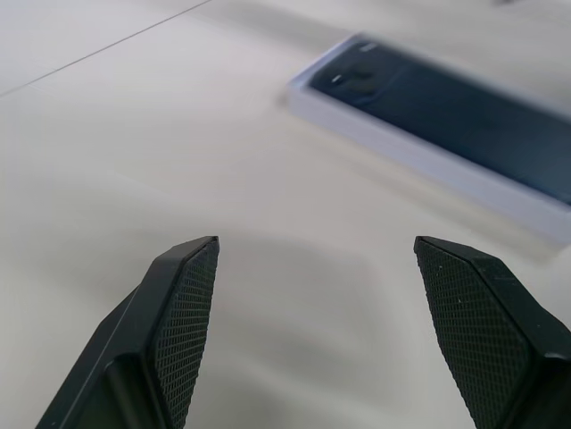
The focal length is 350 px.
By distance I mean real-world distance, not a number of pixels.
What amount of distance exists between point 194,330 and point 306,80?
18.1 cm

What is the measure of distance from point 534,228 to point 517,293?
5.54 inches

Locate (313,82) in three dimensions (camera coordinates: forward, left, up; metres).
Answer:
(0.217, -0.017, 0.083)

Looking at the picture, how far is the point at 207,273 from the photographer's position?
92mm

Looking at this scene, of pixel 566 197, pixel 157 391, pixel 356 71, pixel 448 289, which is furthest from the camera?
pixel 356 71

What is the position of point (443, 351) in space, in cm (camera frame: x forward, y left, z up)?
(8.4, -3.8, -3.3)

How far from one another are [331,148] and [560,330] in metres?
0.157

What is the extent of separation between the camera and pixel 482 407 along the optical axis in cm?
6.8

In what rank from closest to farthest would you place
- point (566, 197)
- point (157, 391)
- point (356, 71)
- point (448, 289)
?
point (157, 391) < point (448, 289) < point (566, 197) < point (356, 71)

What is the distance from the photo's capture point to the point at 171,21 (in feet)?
0.898

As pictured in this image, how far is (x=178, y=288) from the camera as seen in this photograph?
7.0 cm

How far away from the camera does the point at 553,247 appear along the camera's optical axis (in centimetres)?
17.4

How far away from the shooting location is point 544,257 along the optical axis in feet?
0.556

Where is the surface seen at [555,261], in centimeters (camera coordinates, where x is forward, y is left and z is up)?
(16.9, -13.1, -2.2)

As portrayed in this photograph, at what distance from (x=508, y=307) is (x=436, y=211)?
12.4 centimetres

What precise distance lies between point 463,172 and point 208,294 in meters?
0.157

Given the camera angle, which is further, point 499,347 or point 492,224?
point 492,224

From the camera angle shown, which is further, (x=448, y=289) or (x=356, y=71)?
(x=356, y=71)

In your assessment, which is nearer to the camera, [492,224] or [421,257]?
[421,257]

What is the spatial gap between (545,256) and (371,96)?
0.415 ft

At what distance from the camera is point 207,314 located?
90 millimetres

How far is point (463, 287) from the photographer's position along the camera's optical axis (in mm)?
76

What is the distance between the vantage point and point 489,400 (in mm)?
66
